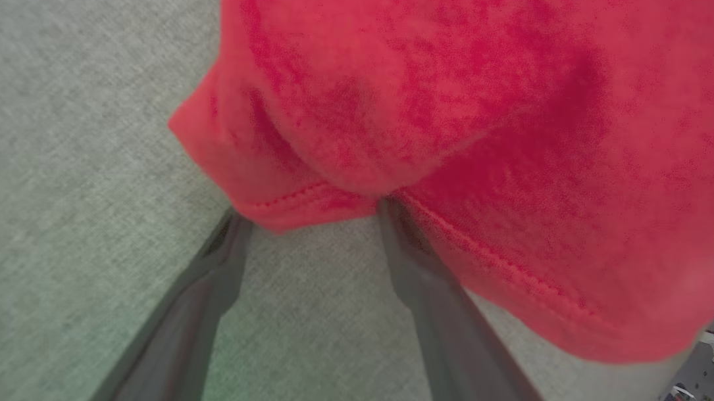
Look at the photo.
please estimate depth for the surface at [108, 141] 8.3 centimeters.
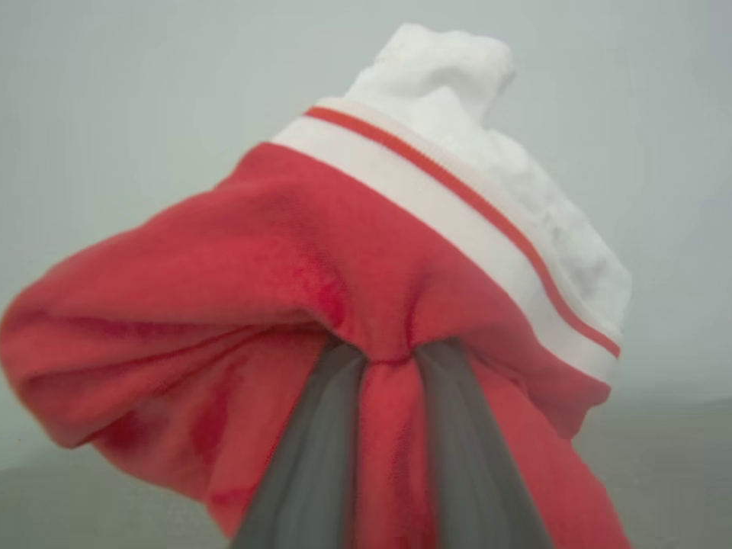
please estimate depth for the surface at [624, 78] 41.3 centimeters.
